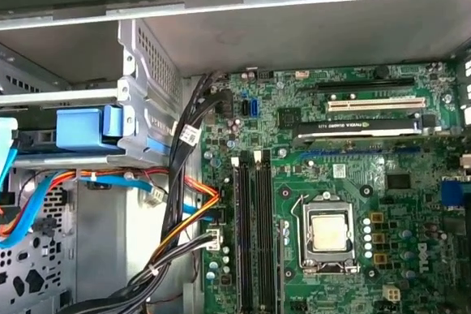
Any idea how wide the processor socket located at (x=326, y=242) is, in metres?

Around 0.050 metres, I'd say.

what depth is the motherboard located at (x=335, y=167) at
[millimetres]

The camera is 306 millimetres from the motherboard located at (x=335, y=167).

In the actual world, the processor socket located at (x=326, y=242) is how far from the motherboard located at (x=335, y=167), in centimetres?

~7.1 centimetres

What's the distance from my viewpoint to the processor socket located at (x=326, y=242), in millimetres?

Estimated at 299 millimetres.

